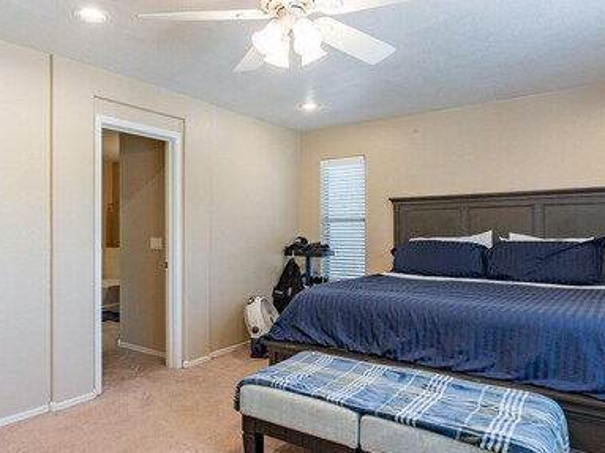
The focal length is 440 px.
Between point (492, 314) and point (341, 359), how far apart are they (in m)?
0.87

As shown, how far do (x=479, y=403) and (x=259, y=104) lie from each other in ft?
11.1

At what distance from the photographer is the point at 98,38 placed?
281 centimetres

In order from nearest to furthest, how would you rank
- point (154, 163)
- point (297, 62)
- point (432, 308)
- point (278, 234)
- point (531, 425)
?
point (531, 425) < point (432, 308) < point (297, 62) < point (154, 163) < point (278, 234)

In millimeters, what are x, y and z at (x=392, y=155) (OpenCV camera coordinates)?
(988, -792, 5106)

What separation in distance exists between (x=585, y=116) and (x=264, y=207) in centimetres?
316

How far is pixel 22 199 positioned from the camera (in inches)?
113

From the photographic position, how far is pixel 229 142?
15.1 ft

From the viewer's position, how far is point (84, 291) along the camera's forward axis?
3.24 metres

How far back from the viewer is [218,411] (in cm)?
304

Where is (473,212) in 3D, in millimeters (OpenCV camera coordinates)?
(1695, -138, 4631)

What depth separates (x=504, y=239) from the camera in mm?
4451

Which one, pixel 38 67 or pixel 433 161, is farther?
pixel 433 161

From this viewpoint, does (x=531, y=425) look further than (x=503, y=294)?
No

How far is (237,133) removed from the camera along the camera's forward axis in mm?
4712

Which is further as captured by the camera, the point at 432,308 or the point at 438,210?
the point at 438,210

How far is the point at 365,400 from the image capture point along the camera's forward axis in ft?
6.70

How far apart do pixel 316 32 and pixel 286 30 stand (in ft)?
0.45

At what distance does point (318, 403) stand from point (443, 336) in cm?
91

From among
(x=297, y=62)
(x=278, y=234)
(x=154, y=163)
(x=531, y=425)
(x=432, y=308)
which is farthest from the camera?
(x=278, y=234)

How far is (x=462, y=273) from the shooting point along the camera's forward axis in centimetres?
405

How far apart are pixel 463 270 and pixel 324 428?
2466mm

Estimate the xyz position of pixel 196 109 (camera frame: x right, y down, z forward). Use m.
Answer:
(-1.02, -1.11, 4.20)
